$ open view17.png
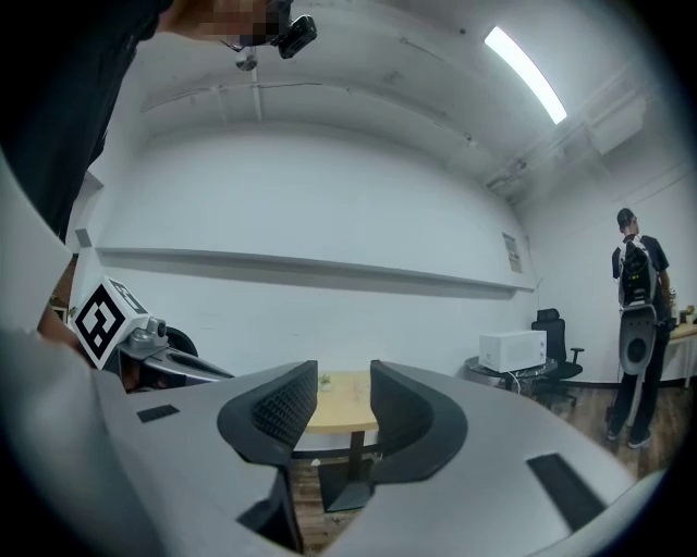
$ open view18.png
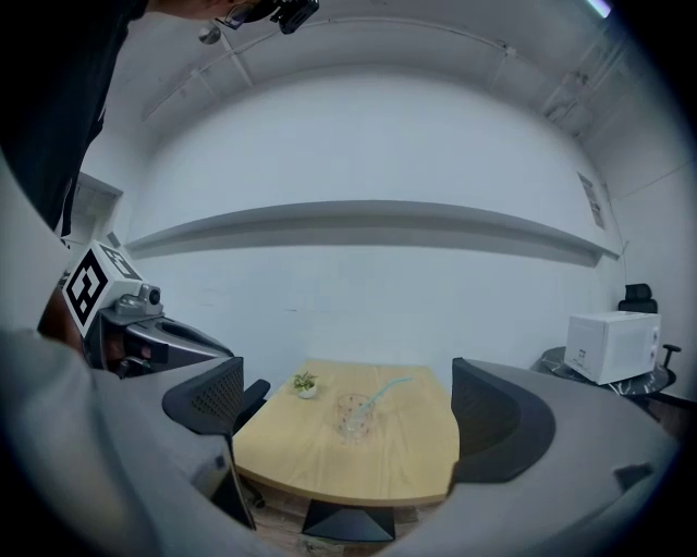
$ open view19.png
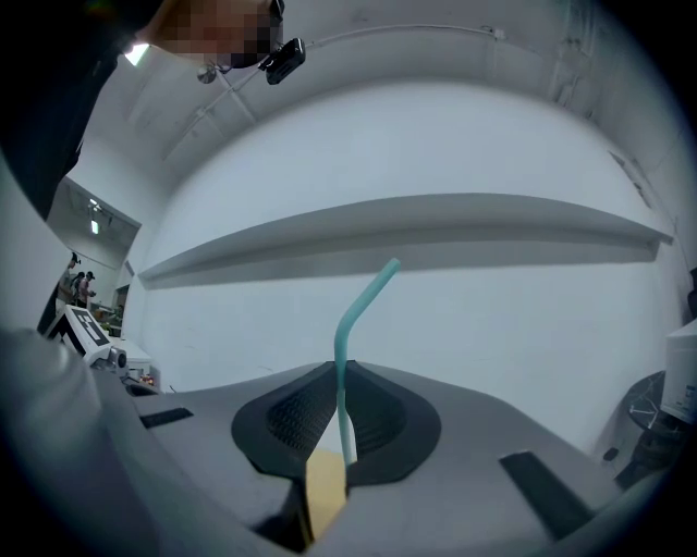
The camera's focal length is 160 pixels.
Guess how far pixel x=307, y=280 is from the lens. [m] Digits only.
0.58
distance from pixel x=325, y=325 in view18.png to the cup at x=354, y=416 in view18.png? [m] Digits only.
0.50
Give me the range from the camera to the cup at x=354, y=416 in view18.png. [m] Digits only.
0.31
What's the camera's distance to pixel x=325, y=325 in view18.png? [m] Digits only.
0.79
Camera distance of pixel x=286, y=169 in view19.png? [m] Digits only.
0.59
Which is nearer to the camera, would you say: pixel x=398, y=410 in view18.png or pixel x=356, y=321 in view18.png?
pixel x=398, y=410 in view18.png
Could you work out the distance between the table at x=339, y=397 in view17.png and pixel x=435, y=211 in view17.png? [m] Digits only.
1.65
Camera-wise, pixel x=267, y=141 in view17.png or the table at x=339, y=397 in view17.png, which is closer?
table at x=339, y=397 in view17.png
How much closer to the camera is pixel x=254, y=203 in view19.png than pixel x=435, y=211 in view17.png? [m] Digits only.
0.83
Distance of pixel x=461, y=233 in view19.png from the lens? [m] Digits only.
0.48
